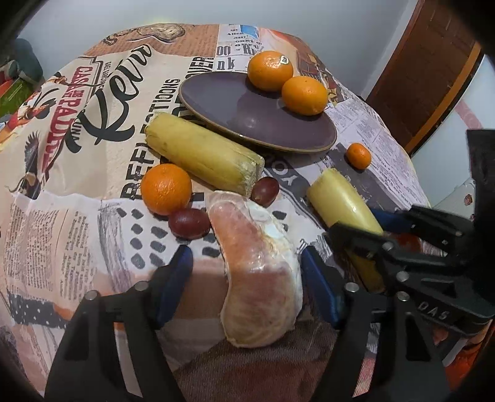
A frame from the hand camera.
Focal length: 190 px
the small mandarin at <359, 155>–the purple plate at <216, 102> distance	0.183 meters
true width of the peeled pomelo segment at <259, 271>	0.043 meters
